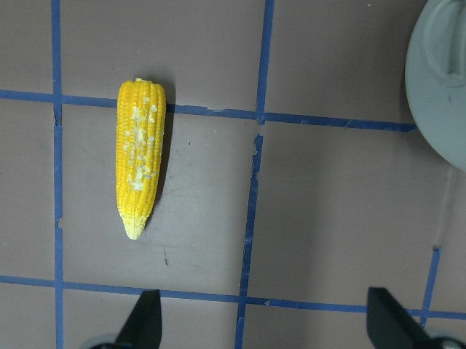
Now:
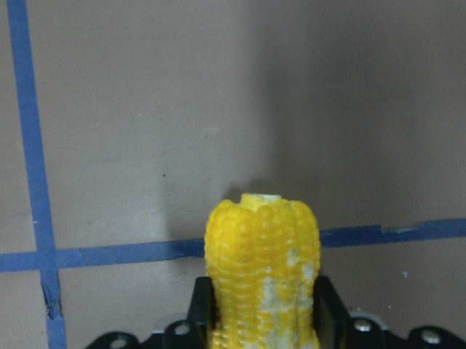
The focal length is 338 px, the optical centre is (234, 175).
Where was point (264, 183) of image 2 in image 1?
[157, 79]
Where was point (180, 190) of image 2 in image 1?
[119, 76]
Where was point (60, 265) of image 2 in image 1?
[62, 101]
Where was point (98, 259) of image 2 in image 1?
[80, 102]
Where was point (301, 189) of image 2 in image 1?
[173, 84]
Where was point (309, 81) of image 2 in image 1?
[182, 36]
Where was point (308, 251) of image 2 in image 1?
[158, 100]
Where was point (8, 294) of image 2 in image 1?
[38, 111]
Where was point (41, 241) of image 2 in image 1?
[56, 89]
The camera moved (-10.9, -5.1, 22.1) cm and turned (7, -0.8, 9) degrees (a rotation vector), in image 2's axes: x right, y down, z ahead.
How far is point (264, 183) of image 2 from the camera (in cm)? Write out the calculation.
Match in image 1: (157, 79)
Lens distortion: small
Corrected for the turn = (157, 79) rotated by (-7, 0.8, -9) degrees = (153, 135)
Parallax in x = 153 - 264 = -111 px
Pixels from centre = 153 - 234 = -81 px
Depth = (focal length · move right - pixels from centre · move ahead) / parallax = (338 · (-10.9) - (-81) · 22.1) / (-111) = (-3684.2 - (-1790.1)) / (-111) = -1894.1 / (-111) = 17.1 cm
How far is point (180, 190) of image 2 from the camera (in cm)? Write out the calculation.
Match in image 1: (119, 76)
Lens distortion: small
Corrected for the turn = (119, 76) rotated by (-7, 0.8, -9) degrees = (116, 138)
Parallax in x = 116 - 180 = -64 px
Pixels from centre = 116 - 234 = -118 px
Depth = (focal length · move right - pixels from centre · move ahead) / parallax = (338 · (-10.9) - (-118) · 22.1) / (-64) = (-3684.2 - (-2607.8)) / (-64) = -1076.4 / (-64) = 16.8 cm
